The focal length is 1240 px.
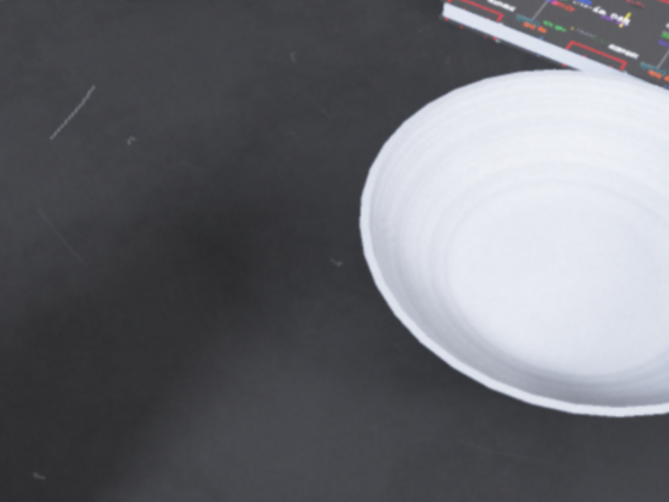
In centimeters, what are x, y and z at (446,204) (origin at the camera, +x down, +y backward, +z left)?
(-1.8, -49.4, -4.4)

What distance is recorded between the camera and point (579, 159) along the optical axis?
1.670 feet

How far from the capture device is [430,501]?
42.5 cm

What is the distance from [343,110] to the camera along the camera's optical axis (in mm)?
540

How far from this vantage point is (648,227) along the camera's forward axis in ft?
1.63

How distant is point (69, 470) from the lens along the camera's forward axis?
42.8 centimetres

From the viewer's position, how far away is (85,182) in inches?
20.14

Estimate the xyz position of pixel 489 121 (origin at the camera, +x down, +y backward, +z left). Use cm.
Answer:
(-5.2, -50.5, -6.2)

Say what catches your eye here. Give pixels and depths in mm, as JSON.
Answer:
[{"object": "bowl", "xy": [589, 242], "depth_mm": 491}]

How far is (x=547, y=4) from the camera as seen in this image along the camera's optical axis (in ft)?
1.86

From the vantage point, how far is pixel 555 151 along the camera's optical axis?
51.0 cm
